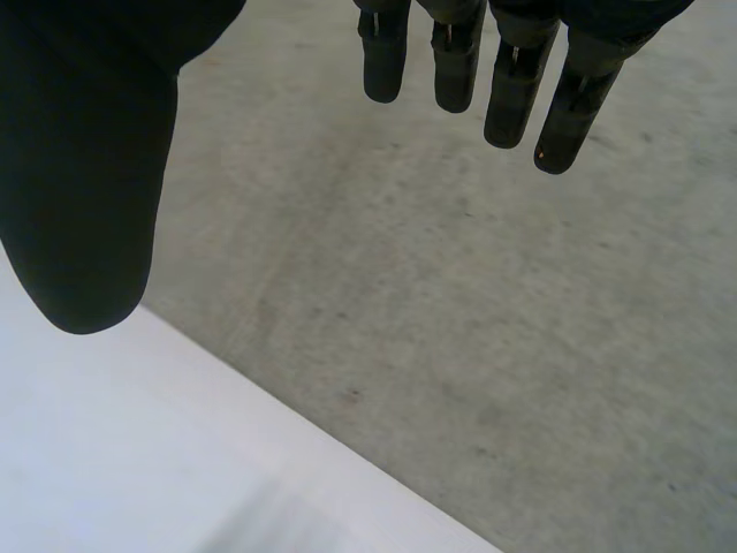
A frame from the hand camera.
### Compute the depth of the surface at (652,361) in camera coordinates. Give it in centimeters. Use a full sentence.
The z-distance from the camera to the surface at (652,361) is 59.9 centimeters.

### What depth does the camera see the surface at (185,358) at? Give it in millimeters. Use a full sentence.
The estimated depth of the surface at (185,358) from the camera is 670 millimeters.

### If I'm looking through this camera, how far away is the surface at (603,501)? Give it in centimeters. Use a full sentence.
Looking through the camera, the surface at (603,501) is about 61.8 centimeters away.

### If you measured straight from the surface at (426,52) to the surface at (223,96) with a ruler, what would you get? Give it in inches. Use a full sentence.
Measured point to point, the surface at (426,52) and the surface at (223,96) are 12.6 inches apart.

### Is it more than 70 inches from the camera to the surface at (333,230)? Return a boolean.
False

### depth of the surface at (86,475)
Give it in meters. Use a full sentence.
Looking through the camera, the surface at (86,475) is about 0.429 meters away.

